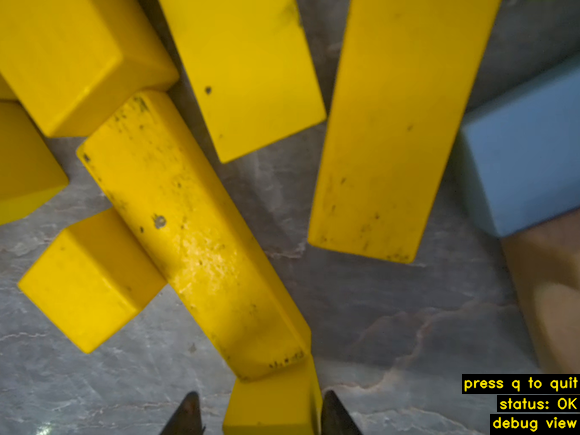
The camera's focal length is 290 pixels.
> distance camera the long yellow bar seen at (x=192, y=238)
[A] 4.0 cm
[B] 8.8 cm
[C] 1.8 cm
[B] 8.8 cm
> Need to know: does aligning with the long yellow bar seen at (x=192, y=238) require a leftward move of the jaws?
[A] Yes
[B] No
[A] Yes
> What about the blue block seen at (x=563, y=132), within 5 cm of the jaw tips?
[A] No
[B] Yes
[A] No
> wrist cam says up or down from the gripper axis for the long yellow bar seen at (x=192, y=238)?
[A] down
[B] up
[B] up
